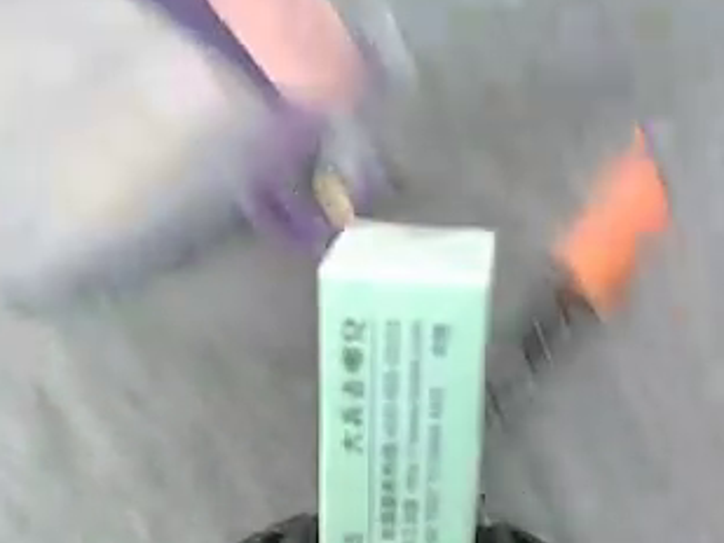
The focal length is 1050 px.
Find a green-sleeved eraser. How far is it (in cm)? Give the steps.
Location: (404, 289)
Edge pixels: (319, 489), (476, 499)
Size in pixels = sqrt((476 - 319)**2 + (499 - 489)**2) = 157 px
Real size ~ 1.7 cm
Depth = focal length * real size / size in pixels = 1050 * 1.7 / 157 = 11.4 cm
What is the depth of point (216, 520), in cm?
31.9
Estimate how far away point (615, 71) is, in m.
0.33
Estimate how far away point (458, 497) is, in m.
0.11
